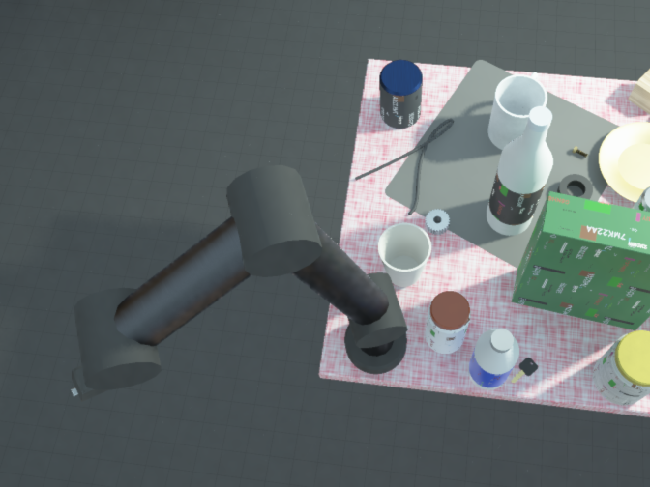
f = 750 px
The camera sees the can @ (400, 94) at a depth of 4 feet.
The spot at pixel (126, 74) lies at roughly 8 feet from the camera.
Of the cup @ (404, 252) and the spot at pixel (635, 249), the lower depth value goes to the spot at pixel (635, 249).
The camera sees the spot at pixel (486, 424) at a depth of 6 feet.
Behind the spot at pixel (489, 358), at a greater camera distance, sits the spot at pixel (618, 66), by 4 feet.
